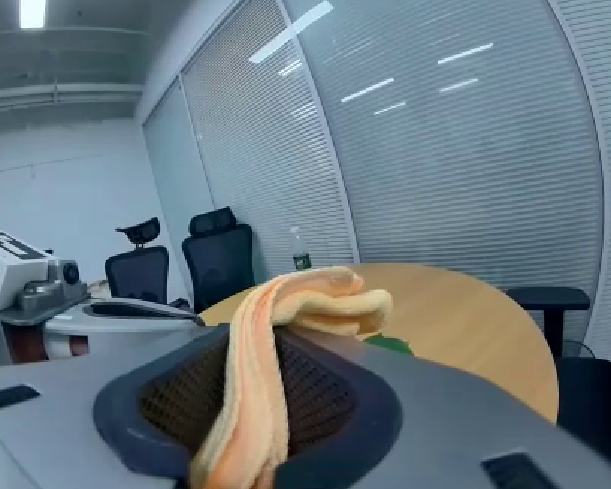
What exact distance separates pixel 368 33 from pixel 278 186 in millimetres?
891

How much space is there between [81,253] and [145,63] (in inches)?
90.22

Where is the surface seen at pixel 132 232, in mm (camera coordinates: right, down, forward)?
(-1174, -51, 1258)

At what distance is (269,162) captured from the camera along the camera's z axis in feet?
4.052

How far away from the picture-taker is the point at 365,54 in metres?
0.797

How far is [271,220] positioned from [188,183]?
972mm

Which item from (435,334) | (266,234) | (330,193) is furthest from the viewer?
(266,234)

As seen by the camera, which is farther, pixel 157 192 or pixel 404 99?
pixel 157 192

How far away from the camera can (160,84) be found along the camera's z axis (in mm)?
1567

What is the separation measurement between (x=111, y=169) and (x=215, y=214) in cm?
172.4

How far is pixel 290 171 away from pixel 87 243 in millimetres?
2314

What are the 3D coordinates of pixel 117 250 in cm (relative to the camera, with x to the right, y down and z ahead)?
(-201.4, 13.1, 192.8)

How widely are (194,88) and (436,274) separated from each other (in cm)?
193.0

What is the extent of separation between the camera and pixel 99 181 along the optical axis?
1.782 metres

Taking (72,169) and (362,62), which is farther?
(72,169)

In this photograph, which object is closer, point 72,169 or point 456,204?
point 456,204

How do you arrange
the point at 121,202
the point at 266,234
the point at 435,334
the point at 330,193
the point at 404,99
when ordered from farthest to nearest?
1. the point at 121,202
2. the point at 266,234
3. the point at 330,193
4. the point at 404,99
5. the point at 435,334

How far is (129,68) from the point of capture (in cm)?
182.3

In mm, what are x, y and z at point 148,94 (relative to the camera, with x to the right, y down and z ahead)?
(-1657, -1629, 1737)

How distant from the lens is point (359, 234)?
1.110 meters

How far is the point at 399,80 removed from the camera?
78.2 centimetres

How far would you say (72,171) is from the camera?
1563mm

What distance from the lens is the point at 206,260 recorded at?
1.435 metres
